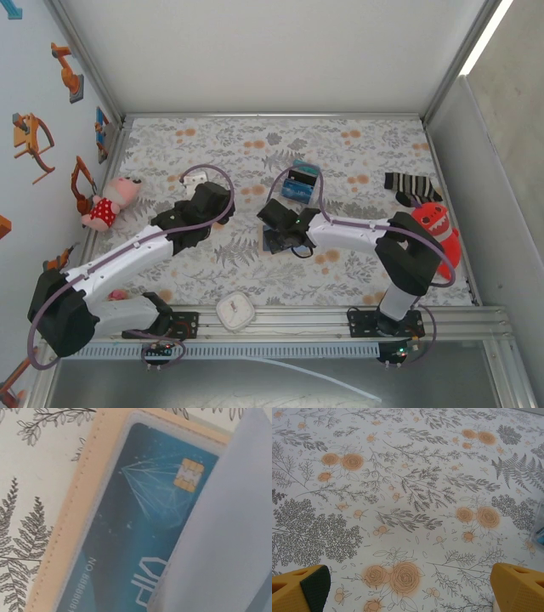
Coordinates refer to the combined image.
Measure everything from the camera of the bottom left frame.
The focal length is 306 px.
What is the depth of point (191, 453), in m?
0.12
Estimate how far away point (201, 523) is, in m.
0.12
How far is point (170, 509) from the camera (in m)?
0.12
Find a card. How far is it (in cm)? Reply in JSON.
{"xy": [130, 531], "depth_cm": 11.9}
